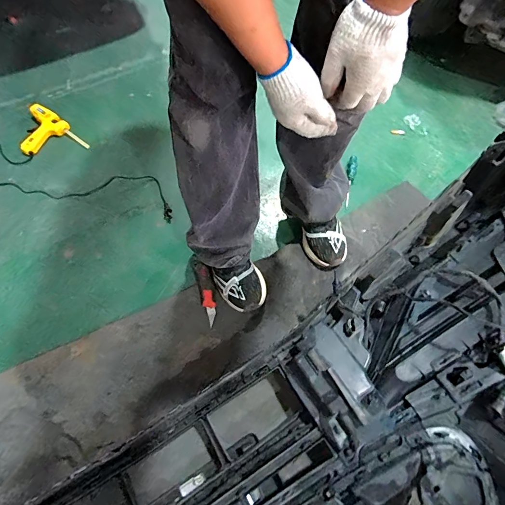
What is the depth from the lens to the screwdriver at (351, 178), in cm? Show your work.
Edges: (353, 155), (345, 207)
Actual span across the view ≈ 15.5 cm
Apparent span = sqrt((353 - 345)^2 + (207 - 155)^2) = 53 px
Focal length ≈ 330 px
Distance from the camera = focal length * actual span / apparent span = 330 * 15.5 / 53 = 96.5 cm
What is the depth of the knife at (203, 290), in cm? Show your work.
Edges: (196, 261), (212, 326)
Actual span across the view ≈ 16.6 cm
Apparent span = sqrt((212 - 196)^2 + (326 - 261)^2) = 67 px
Distance from the camera = focal length * actual span / apparent span = 330 * 16.6 / 67 = 81.8 cm
